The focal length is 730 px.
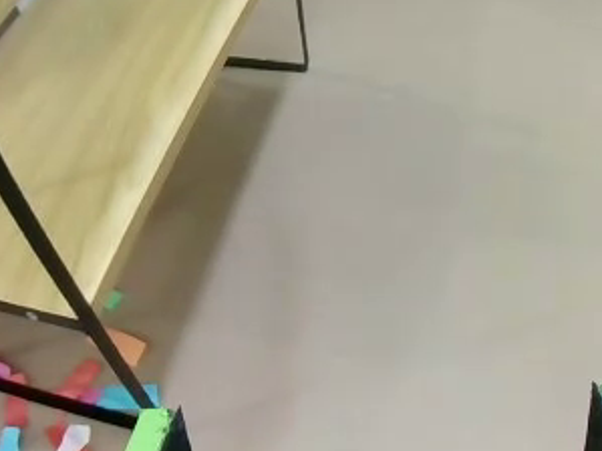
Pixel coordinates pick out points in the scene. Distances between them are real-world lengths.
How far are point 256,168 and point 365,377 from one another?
9.08 inches

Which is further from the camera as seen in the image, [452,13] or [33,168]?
[452,13]

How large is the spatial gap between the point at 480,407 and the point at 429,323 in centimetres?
7.8

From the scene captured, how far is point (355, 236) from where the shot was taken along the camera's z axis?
60.1 cm

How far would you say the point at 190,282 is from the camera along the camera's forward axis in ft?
1.93

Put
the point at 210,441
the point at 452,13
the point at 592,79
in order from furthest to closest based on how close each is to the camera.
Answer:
the point at 452,13 > the point at 592,79 > the point at 210,441

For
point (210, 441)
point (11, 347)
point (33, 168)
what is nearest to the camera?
point (33, 168)

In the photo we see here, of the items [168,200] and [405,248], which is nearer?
[405,248]

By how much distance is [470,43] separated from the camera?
739 millimetres

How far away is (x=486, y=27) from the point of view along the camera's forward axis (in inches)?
29.74

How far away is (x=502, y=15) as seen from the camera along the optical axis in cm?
76.5

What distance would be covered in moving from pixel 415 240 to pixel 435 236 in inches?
0.68

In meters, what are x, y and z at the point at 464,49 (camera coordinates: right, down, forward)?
(0.169, -0.183, 0.734)

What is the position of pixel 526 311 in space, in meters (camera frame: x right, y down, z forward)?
(0.172, 0.066, 0.540)

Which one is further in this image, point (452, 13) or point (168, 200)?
point (452, 13)

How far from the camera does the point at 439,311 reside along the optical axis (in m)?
0.55

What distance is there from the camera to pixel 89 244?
415mm

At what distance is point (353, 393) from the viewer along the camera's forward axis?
20.28 inches

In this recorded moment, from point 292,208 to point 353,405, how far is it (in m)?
0.19

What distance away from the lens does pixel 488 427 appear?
0.49m

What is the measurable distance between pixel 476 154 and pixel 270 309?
23.4cm

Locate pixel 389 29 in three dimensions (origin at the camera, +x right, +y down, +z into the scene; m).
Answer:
(0.095, -0.211, 0.765)

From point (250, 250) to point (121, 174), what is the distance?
0.18 meters
